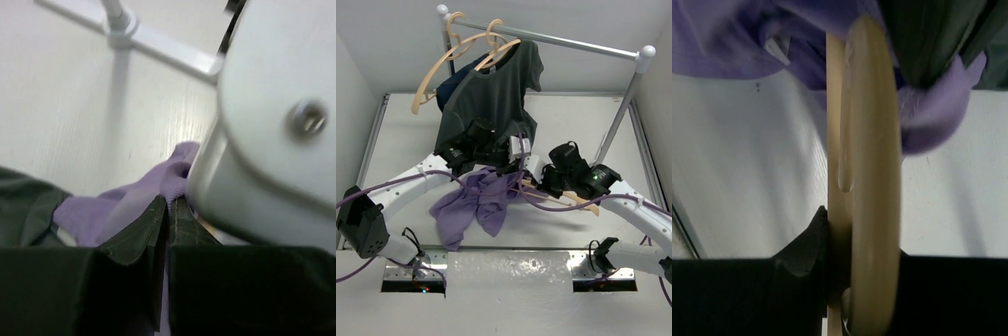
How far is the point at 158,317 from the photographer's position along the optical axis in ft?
0.258

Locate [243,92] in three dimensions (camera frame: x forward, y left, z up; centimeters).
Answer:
(7.8, -2.2, 2.2)

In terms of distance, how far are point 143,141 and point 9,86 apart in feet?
0.789

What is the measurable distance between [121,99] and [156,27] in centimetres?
13.5

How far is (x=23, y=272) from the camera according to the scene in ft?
0.107

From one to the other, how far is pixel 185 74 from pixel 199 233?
14.24 inches

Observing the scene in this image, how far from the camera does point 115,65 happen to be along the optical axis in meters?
0.430

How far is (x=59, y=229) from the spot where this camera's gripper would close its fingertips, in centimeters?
26.8

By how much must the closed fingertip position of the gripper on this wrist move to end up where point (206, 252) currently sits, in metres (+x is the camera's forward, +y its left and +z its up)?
(-0.116, -0.004, 0.008)

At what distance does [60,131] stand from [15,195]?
4.27 inches

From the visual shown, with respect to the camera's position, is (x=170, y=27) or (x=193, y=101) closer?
(x=193, y=101)

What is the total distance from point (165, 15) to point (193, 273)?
488 millimetres

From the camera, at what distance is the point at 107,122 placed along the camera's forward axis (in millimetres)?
406

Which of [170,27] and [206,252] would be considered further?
[170,27]

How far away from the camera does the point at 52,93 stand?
43.0 centimetres

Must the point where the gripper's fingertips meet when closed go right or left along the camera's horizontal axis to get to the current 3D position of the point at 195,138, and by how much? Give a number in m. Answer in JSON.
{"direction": "right", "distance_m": 0.038}

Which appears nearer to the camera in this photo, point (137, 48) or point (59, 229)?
point (59, 229)

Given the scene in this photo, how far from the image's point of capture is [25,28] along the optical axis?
0.468 metres

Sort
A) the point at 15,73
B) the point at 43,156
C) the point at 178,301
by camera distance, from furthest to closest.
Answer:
the point at 15,73
the point at 43,156
the point at 178,301

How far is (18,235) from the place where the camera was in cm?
36.6

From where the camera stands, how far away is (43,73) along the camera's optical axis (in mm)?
441

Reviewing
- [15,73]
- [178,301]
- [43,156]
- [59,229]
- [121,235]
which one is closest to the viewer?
[178,301]

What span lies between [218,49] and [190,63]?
0.058m

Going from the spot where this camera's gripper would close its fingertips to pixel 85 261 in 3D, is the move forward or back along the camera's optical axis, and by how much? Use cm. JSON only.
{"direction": "back", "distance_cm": 11.4}

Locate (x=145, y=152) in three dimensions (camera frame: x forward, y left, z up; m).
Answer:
(0.388, 0.032, 0.022)

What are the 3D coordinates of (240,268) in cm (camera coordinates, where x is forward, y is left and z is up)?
(3.2, -0.9, -1.2)

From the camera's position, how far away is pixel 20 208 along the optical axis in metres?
0.383
